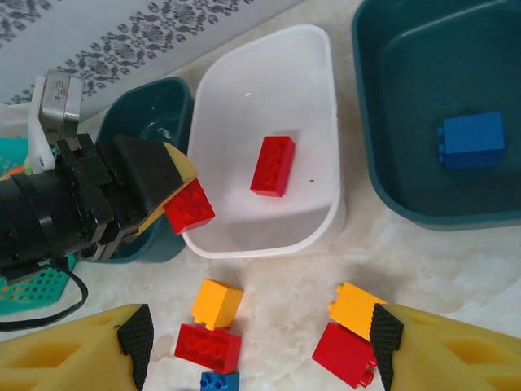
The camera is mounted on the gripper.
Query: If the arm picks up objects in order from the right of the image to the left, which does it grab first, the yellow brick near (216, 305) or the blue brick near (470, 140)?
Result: The blue brick.
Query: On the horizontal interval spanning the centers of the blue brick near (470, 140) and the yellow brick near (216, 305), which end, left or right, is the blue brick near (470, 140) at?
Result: Right.
